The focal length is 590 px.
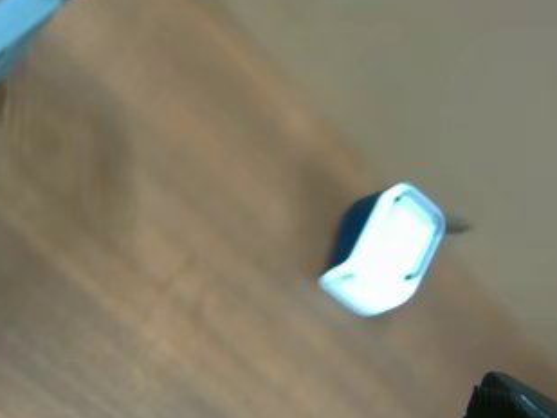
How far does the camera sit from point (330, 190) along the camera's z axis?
0.731 meters

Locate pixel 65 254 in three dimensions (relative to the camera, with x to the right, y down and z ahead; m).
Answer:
(-0.183, 0.040, 0.484)

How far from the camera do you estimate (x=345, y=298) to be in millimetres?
683

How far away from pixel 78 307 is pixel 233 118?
28.9cm

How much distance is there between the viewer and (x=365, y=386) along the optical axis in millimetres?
666

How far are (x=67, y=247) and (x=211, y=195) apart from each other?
17.2cm

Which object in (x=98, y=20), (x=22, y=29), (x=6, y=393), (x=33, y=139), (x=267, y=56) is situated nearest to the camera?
(x=22, y=29)

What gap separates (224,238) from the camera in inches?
23.70

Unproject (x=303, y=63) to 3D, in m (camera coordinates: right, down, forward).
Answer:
(0.028, -0.175, 0.718)

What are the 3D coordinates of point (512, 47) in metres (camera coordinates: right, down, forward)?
(0.226, -0.158, 0.612)

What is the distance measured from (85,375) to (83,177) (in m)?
0.176

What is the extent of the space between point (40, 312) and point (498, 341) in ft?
2.084

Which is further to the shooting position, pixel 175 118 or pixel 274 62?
pixel 274 62

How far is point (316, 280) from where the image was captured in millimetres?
668

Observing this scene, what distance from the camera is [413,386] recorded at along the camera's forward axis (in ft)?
2.347

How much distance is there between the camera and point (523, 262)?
811mm

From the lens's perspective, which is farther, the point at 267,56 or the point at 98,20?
the point at 267,56

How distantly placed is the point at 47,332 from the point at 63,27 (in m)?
0.300

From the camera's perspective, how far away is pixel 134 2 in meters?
0.622

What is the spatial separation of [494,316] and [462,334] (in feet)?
0.280

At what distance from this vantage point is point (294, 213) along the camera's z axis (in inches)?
26.76

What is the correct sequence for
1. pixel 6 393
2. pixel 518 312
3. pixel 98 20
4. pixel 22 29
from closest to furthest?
pixel 22 29
pixel 6 393
pixel 98 20
pixel 518 312

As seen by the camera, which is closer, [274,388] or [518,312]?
[274,388]
